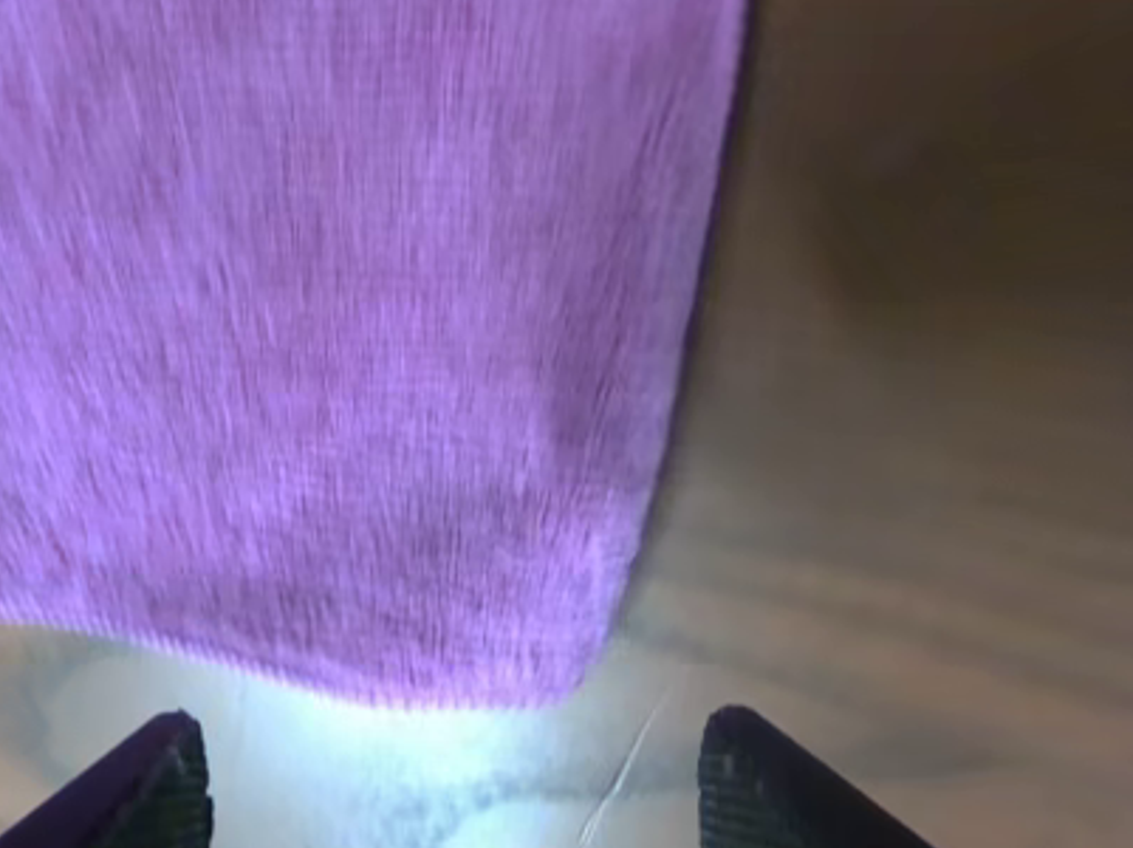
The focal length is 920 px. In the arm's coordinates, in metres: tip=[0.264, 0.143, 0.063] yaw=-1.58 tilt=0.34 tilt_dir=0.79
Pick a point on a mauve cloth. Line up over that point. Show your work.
Mauve cloth: at (125, 264)
Spot straight below the gripper: (541, 566)
Error right in the image ~ -0.080 m
Error up in the image ~ 0.052 m
Image right, in the arm's axes = (cos(yaw), sin(yaw)) = (cos(-1.58), sin(-1.58)) = (-0.009, -1.000)
Image up, in the arm's axes = (-sin(yaw), cos(yaw)) = (1.000, -0.009)
Move = error right * image right + error up * image up = -0.080 * (-0.009, -1.000) + 0.052 * (1.000, -0.009) = (0.053, 0.080) m
Goal = tip + move = (0.264, 0.143) + (0.053, 0.080) = (0.317, 0.223) m
Distance to move = sqrt(0.053**2 + 0.080**2) = 0.096 m
Lined up before moving (within 0.02 m)? 0.096 >= 0.02, so no
